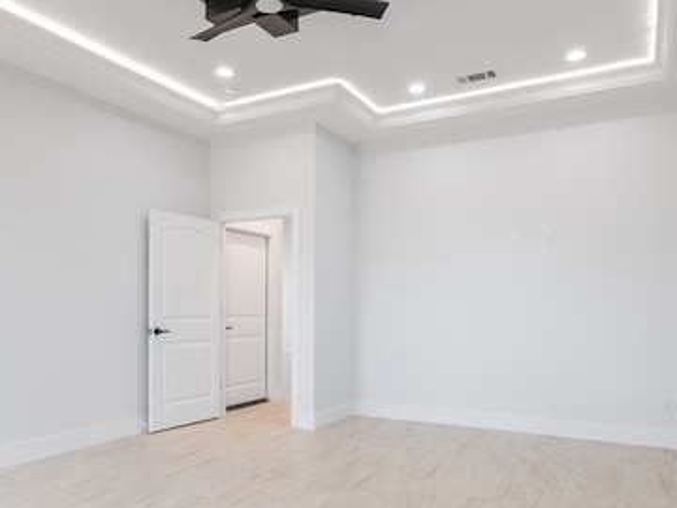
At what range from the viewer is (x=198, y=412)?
5.18 metres

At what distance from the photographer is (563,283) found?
489 centimetres

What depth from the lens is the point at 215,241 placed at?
558cm

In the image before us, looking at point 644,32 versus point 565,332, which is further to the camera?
point 565,332

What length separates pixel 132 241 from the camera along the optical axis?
480 centimetres

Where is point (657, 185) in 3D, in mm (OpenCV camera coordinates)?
(2630, -543, 4664)

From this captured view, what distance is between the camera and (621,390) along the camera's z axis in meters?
4.57

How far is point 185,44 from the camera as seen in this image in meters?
4.03

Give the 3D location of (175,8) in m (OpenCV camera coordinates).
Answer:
(-1.04, -1.54, 3.56)

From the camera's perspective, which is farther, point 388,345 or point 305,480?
point 388,345

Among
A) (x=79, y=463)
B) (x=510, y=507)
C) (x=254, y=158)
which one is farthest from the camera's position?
(x=254, y=158)

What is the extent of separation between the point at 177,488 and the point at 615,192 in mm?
4226

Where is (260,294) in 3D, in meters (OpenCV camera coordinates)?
(-1.04, 0.55, 7.04)

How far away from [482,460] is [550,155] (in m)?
2.79

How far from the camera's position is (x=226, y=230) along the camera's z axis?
5999 millimetres

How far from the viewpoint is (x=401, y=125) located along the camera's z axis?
5.39 metres

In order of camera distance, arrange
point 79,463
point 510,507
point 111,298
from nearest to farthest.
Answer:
point 510,507
point 79,463
point 111,298

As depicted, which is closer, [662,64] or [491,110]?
[662,64]

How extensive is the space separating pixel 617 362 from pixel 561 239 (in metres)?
1.16

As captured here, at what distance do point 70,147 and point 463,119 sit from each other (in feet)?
11.3

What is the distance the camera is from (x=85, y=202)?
4.40m

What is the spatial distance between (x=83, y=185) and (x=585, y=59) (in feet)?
13.3

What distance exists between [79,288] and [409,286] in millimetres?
3084
